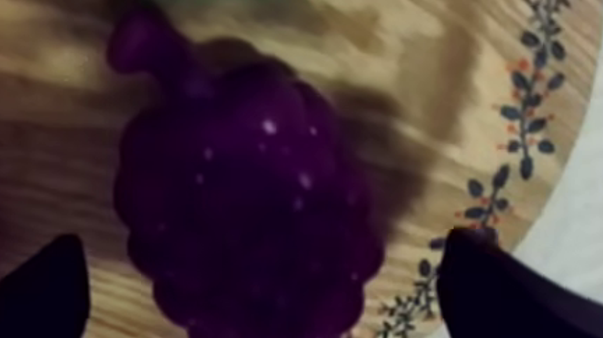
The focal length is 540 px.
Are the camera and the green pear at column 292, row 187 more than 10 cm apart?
Not in this picture
How far into the scene is the grapes at column 244, row 236, counting from the camera?
~13 cm
